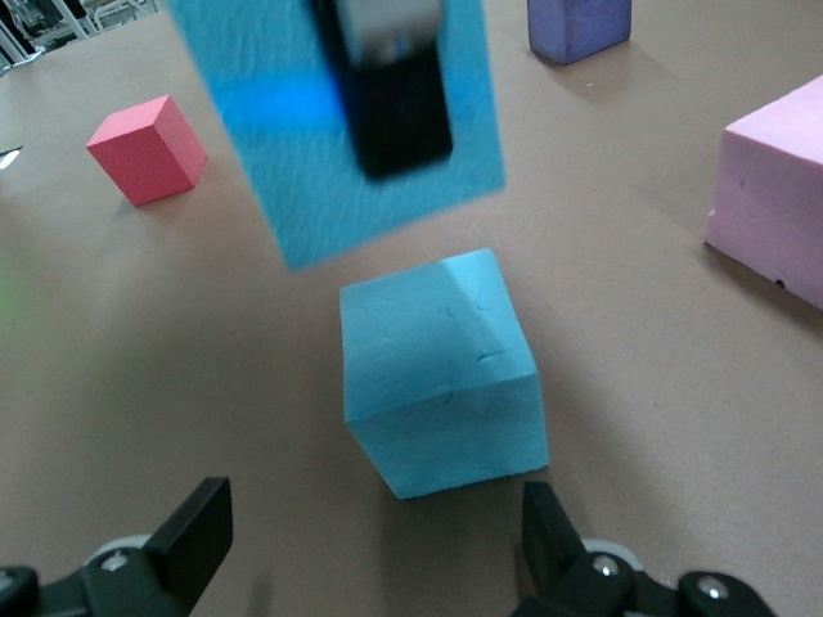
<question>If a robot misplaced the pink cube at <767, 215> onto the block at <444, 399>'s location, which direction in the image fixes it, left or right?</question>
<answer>Right.</answer>
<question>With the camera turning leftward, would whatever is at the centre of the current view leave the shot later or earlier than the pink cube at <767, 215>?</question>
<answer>Later.</answer>
